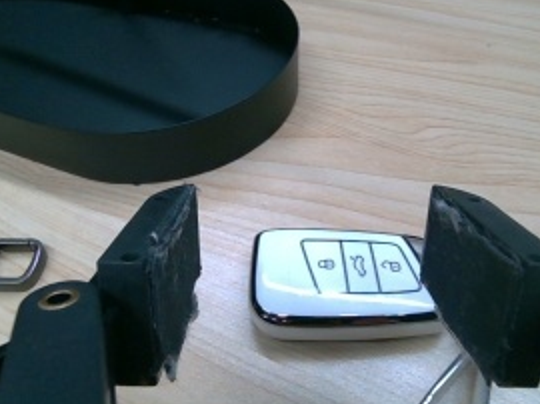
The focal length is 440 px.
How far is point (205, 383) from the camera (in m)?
0.139
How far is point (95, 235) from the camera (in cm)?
18.1
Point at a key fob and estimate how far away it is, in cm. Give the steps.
Position in the image: (339, 291)
Opposite edges: (346, 230), (346, 338)
Apparent size = 338 - 230 = 108 px
True size ~ 3.8 cm
Depth = focal length * true size / apparent size = 440 * 3.8 / 108 = 15.5 cm
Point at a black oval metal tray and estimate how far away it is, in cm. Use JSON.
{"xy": [111, 69], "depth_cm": 25.9}
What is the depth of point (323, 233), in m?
0.158
